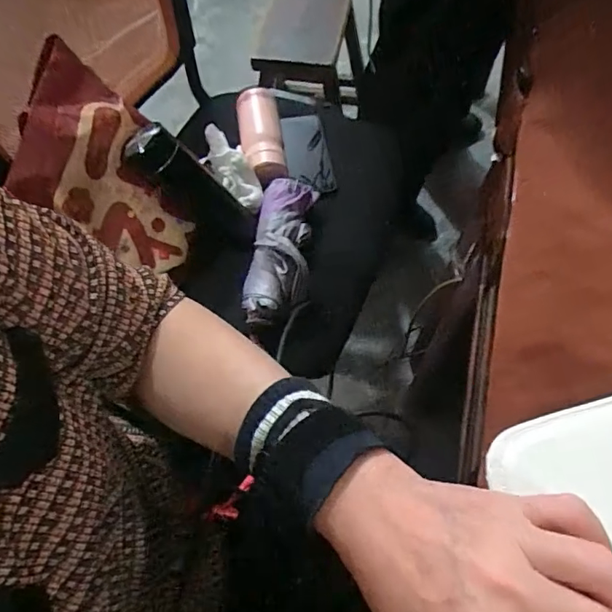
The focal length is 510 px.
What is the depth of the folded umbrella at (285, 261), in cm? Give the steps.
Endpoints: (297, 179), (265, 326)
Actual span ~ 20.4 cm
Span in the image = sqrt((297 - 265)**2 + (326 - 179)**2) = 150 px
Distance = focal length * actual span / span in the image = 510 * 20.4 / 150 = 69.4 cm
